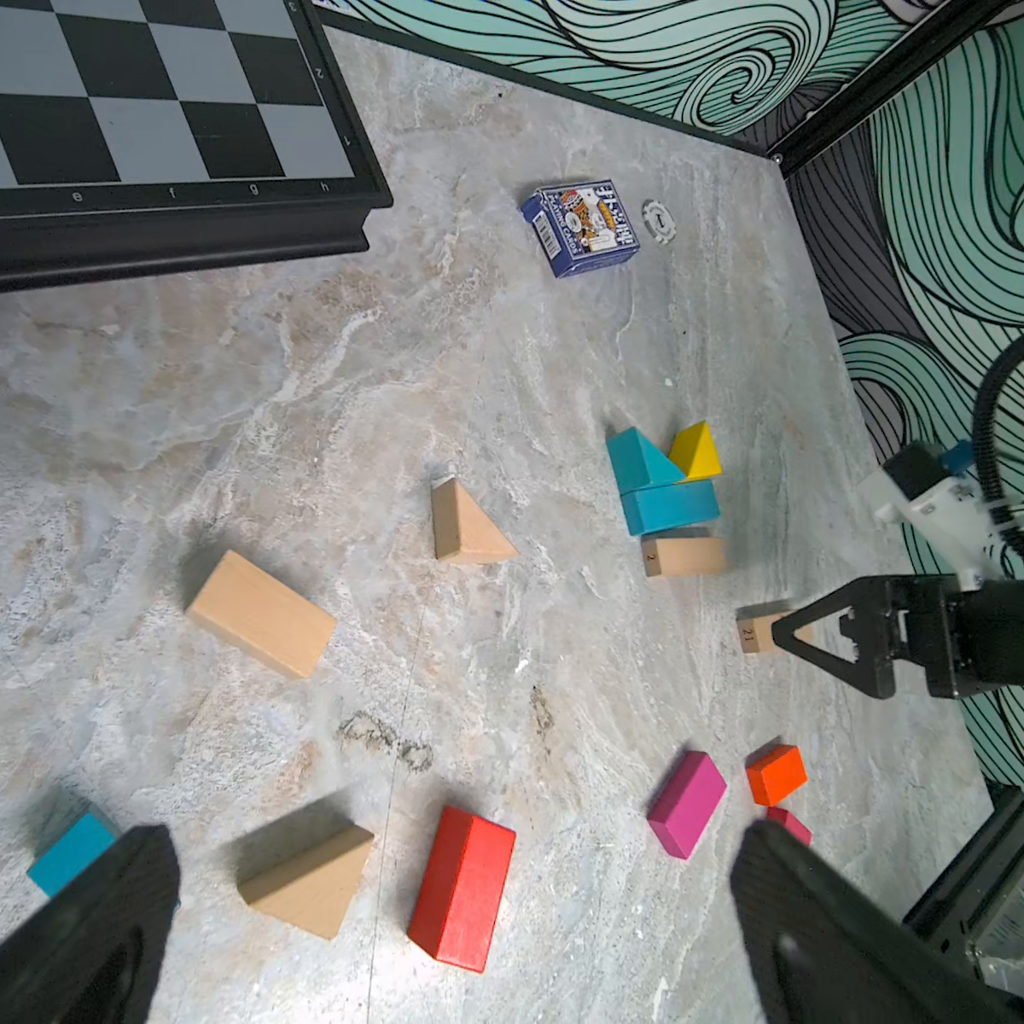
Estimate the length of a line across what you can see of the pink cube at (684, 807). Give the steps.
Physical size ≈ 6.1 cm
Edges: (663, 846), (711, 761)
Size in pixels = √((711 - 663)² + (846 - 761)²) = 98 px
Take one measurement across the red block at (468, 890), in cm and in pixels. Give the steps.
Physical size ≈ 3.8 cm
Edges: (424, 878), (500, 899)
Size in pixels = √((500 - 424)² + (899 - 878)²) = 79 px
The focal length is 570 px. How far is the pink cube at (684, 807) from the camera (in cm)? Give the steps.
Distance = focal length × physical size / size in pixels = 570 × 6.1 / 98 = 35.5 cm
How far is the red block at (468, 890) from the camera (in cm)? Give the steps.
Distance = focal length × physical size / size in pixels = 570 × 3.8 / 79 = 27.4 cm
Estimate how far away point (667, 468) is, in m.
0.409
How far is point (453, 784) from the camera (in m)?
0.310
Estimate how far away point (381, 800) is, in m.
0.289
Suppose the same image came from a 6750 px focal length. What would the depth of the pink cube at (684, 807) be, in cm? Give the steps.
Distance = focal length × physical size / size in pixels = 6750 × 6.1 / 98 = 420.2 cm
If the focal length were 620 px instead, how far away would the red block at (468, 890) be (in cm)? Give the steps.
Distance = focal length × physical size / size in pixels = 620 × 3.8 / 79 = 29.8 cm
